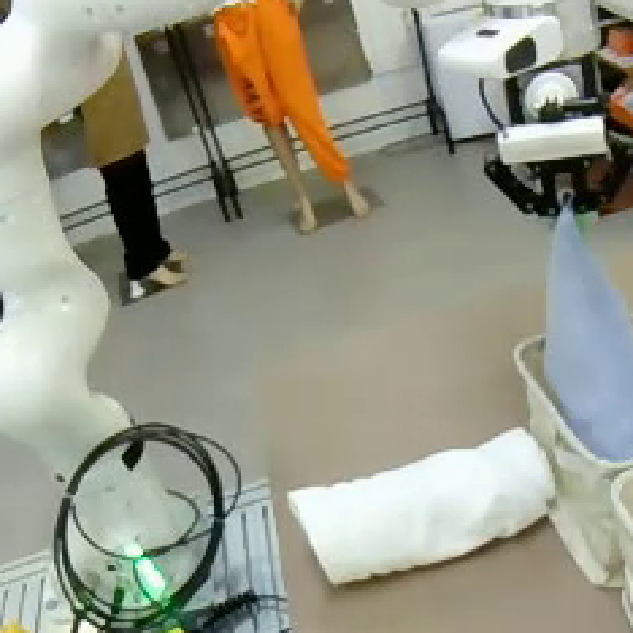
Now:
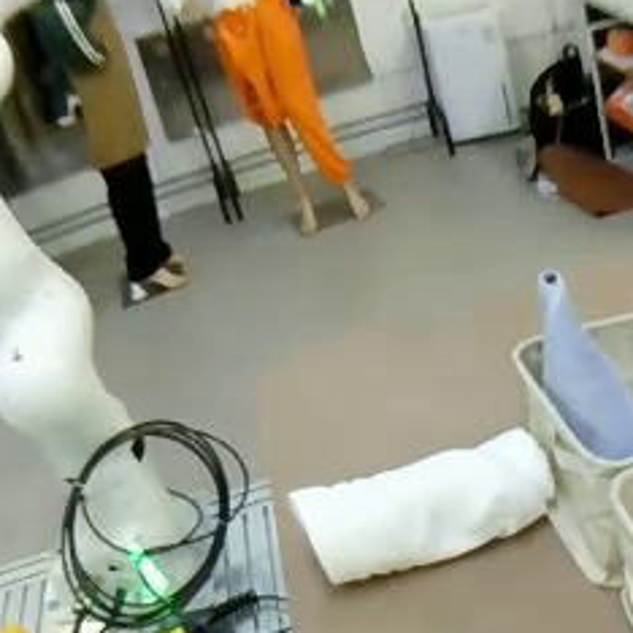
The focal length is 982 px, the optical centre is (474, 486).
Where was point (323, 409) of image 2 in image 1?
[322, 409]
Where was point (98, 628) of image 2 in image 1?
[95, 630]
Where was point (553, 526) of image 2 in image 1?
[554, 526]
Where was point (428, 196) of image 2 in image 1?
[428, 194]
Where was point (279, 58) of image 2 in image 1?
[279, 56]
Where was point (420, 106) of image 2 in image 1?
[420, 104]
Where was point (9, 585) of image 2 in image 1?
[7, 584]
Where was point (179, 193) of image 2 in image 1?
[178, 191]
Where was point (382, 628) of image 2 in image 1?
[382, 629]
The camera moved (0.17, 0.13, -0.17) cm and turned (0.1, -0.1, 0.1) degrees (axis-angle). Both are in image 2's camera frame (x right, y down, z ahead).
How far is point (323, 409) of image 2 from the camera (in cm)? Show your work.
In image 1: (322, 409)
Lens distortion: small
With the camera's turn undone = (322, 409) rotated by (-0.1, 0.1, -0.1) degrees = (324, 411)
Disparity in y = 411 - 409 = 2 px, too small to triangulate
Estimated depth ≈ 116.5 cm
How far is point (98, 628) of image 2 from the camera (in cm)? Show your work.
In image 1: (95, 630)
Lens distortion: too large to triangulate
Estimated depth ≈ 112.0 cm
